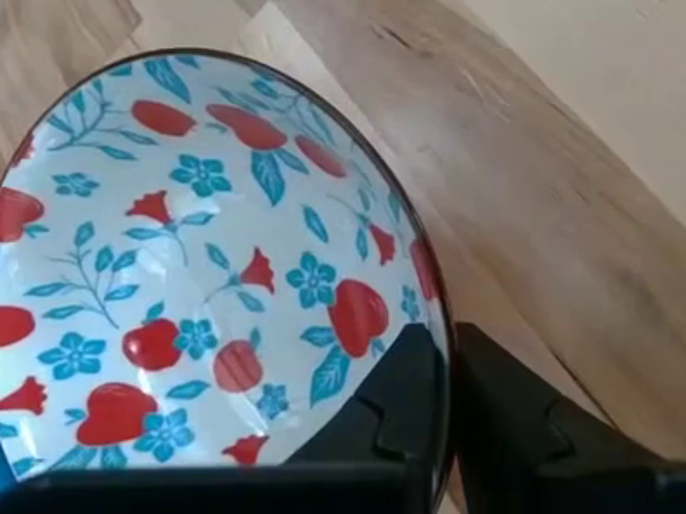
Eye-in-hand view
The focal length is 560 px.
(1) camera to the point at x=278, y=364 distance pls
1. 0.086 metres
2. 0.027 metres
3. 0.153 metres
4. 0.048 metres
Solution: 3
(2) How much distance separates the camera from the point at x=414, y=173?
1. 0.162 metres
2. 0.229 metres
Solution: 1
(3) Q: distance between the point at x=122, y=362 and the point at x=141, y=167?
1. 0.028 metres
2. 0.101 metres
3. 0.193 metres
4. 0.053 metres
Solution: 4
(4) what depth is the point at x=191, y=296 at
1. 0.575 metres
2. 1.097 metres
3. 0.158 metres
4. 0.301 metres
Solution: 3
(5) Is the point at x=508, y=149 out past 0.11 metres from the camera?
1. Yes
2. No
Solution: 1
